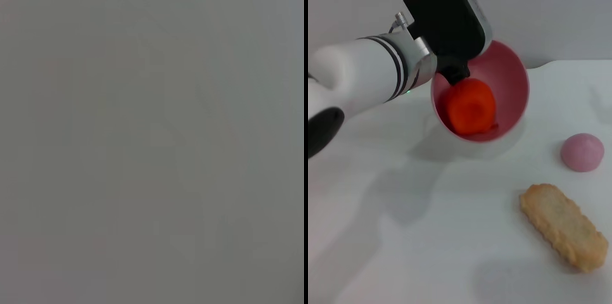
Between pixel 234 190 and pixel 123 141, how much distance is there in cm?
8.0

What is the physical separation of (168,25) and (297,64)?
100 millimetres

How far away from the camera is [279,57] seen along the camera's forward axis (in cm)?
46.5

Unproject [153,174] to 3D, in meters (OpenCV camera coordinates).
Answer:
(0.001, 0.011, 0.401)

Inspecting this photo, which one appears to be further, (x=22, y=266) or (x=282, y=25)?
(x=282, y=25)

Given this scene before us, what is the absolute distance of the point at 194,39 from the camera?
42.0 centimetres

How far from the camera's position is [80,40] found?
1.218ft

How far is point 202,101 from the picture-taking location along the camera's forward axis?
425 millimetres

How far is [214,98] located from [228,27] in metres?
0.039

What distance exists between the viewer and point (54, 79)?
36.2cm

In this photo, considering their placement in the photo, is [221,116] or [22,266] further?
[221,116]

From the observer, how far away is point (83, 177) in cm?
37.3

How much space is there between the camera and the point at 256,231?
453mm

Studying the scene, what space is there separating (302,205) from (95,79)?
161mm

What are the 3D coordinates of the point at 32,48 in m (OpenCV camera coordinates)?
(-0.051, -0.044, 0.354)

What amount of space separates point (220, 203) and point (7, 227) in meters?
0.131

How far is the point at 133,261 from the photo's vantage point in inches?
15.47

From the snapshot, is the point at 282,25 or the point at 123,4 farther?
the point at 282,25

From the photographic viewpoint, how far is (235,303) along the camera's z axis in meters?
0.442

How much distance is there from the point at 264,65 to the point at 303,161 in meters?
0.061

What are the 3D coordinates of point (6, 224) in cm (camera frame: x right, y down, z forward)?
(-6.0, 3.0, 34.3)
